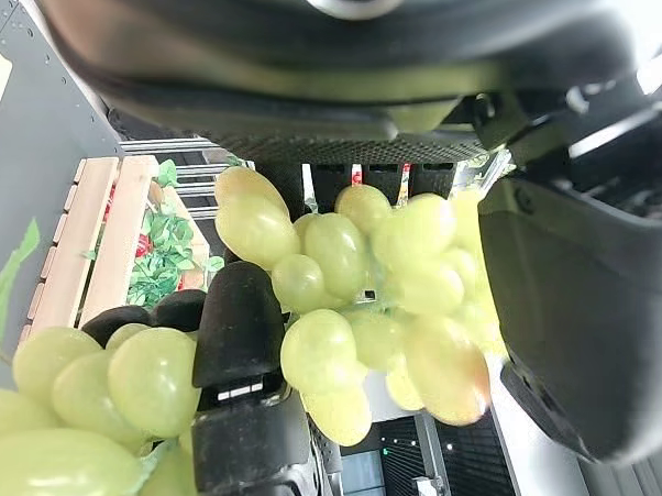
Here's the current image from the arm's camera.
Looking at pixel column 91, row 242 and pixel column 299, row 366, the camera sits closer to pixel column 299, row 366.
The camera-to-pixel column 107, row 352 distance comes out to 90 millimeters.
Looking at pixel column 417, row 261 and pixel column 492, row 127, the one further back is pixel column 417, row 261.
